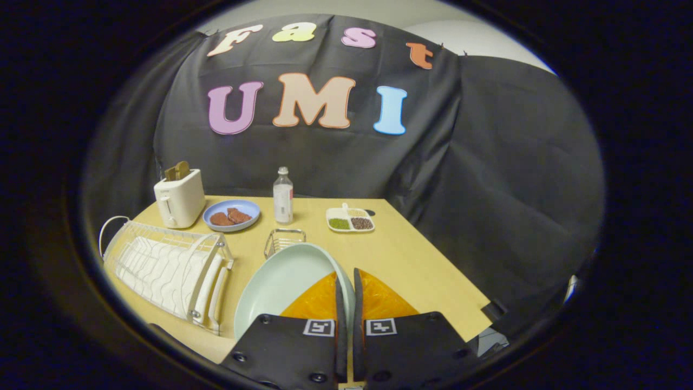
I need to know which of the spot at column 403, row 286 and the spot at column 419, row 105 is farther from the camera.
The spot at column 419, row 105.
Need depth of the spot at column 430, row 131 from the camera. No need to be exact.
32 inches.
From this vantage point, how far off is the spot at column 392, row 150? No need to be exact.
32 inches.
